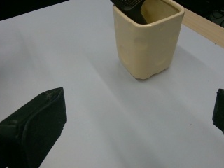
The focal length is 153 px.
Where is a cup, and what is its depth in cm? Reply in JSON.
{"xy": [146, 42], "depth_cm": 20.0}
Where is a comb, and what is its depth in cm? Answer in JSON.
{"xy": [130, 8], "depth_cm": 21.5}
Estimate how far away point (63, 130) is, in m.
0.221
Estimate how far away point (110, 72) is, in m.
0.286
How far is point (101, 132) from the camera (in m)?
0.217
